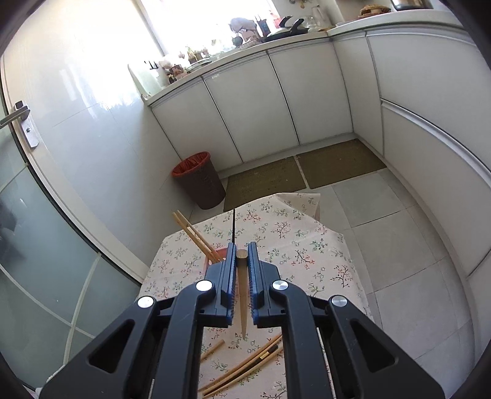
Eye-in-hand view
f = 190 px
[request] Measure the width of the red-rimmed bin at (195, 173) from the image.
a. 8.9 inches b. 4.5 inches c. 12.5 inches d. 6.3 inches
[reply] a
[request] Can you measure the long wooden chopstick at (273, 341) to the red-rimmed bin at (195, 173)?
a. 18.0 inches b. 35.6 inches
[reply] b
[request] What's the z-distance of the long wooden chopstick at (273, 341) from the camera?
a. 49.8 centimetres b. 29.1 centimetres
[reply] b
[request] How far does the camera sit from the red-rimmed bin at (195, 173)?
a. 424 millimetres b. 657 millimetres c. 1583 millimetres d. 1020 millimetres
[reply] d
